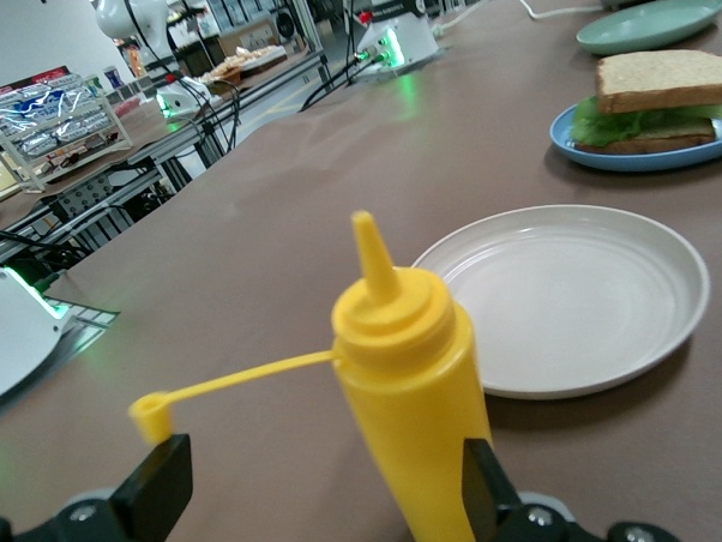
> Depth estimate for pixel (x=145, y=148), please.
Close to 1487 mm.
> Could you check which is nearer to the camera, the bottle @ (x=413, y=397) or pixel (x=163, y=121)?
Pretty sure it's the bottle @ (x=413, y=397).
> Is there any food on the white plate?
No, the white plate is empty.
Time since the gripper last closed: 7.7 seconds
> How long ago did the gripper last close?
The gripper last closed 7.7 seconds ago.
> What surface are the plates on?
They are on a brown tabletop.
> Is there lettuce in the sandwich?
Yes, there is.
